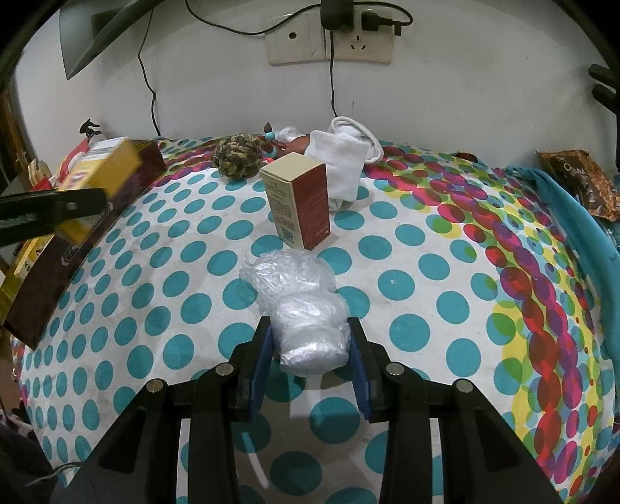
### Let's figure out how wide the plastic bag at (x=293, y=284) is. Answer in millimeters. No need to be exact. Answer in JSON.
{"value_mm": 34}

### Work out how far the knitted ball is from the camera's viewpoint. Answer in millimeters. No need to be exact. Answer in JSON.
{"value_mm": 214}

